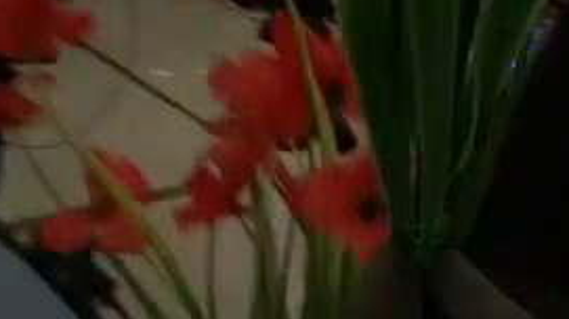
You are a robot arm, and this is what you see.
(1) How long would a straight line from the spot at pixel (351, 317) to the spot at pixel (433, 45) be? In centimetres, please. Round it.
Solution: 4 centimetres
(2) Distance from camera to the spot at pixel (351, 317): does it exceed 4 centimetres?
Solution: yes
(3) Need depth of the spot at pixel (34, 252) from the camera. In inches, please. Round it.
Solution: 23 inches
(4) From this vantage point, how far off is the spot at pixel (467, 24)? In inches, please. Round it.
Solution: 4 inches
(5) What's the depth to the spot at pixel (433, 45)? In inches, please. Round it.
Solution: 4 inches
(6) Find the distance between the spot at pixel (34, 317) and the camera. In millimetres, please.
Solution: 529 millimetres
